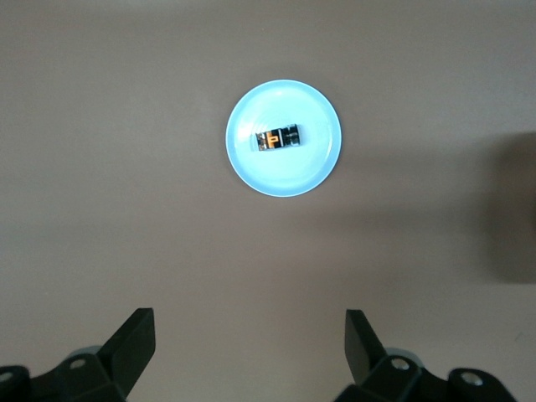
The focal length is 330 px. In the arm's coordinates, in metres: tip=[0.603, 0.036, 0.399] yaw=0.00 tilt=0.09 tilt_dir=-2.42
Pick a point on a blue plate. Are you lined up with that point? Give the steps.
Blue plate: at (289, 171)
Where the gripper would land: (280, 205)
Gap right in the picture ≈ 0.016 m
Gap up in the picture ≈ 0.059 m
Picture right, in the arm's axes = (cos(yaw), sin(yaw)) = (cos(0.00), sin(0.00)) = (1.000, 0.000)
Picture up, in the arm's axes = (-sin(yaw), cos(yaw)) = (0.000, 1.000)
Move = gap right · picture right + gap up · picture up = 0.016 · (1.000, 0.000) + 0.059 · (0.000, 1.000) = (0.016, 0.059) m
Target = tip + move = (0.603, 0.036) + (0.016, 0.059) = (0.619, 0.095) m
Distance to move = √(0.016² + 0.059²) = 0.061 m
Lined up (within 0.02 m)? 0.061 ≥ 0.02, so no
